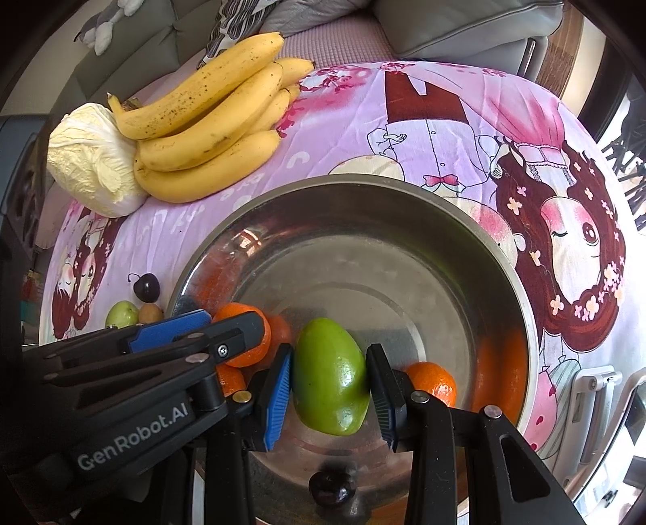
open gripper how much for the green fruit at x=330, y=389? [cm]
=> It measures about 3.3 centimeters.
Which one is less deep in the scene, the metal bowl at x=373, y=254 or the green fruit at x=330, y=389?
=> The green fruit is closest.
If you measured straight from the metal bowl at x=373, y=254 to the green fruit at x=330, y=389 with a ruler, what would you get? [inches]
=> My estimate is 3.7 inches.
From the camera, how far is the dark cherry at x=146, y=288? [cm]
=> Somewhere near 18.9 centimeters.
